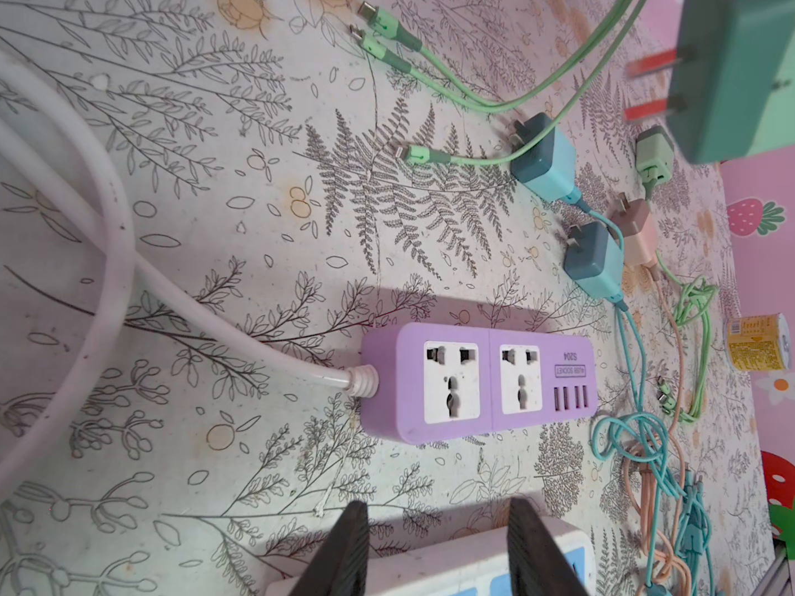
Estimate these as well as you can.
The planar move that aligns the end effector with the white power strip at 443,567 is three millimetres to the right and eighty-two millimetres down.
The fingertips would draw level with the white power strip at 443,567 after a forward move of thirty-seven millimetres.
